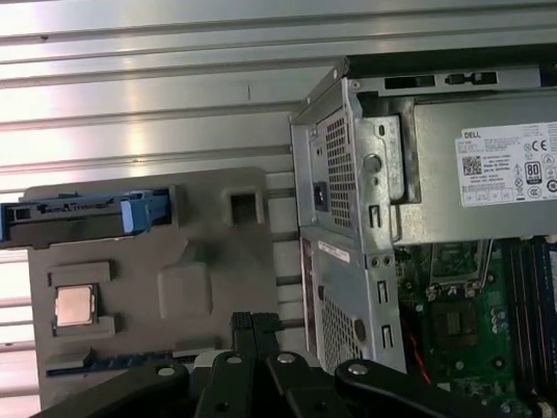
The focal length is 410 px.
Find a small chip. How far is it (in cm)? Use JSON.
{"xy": [75, 301], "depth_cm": 35.5}
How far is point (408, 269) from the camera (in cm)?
36.1
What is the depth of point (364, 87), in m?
0.214
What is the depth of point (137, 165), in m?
0.379
